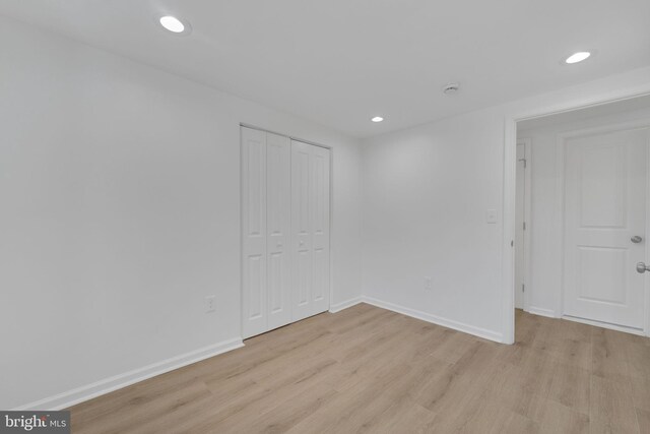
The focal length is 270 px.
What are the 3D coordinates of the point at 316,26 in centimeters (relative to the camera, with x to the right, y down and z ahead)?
(-5, -110, 154)

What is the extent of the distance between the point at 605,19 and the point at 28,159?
3.37m

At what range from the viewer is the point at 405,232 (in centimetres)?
332

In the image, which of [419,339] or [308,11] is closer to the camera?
[308,11]

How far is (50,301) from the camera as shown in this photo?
161cm

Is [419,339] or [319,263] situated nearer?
[419,339]

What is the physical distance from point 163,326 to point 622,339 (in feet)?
13.6

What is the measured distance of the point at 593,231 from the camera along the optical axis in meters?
2.91

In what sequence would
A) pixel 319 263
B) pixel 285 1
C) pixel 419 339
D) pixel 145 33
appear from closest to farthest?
pixel 285 1
pixel 145 33
pixel 419 339
pixel 319 263

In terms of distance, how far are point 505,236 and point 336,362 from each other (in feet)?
6.39

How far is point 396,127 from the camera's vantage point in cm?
330

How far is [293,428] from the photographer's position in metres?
1.52

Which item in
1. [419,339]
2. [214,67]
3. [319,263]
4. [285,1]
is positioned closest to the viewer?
[285,1]

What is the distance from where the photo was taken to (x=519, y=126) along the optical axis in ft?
10.2

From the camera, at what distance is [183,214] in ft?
6.97

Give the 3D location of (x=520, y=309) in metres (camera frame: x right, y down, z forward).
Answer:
(2.46, 1.16, 3.34)

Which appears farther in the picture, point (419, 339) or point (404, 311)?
point (404, 311)

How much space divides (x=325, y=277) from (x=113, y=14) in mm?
2879

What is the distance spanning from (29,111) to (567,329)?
4.81 meters

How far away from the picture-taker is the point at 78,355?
5.57ft

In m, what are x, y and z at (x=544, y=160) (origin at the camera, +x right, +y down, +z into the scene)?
(2.63, -0.68, 3.17)

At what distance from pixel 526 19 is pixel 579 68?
0.90 metres

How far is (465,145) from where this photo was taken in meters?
2.81
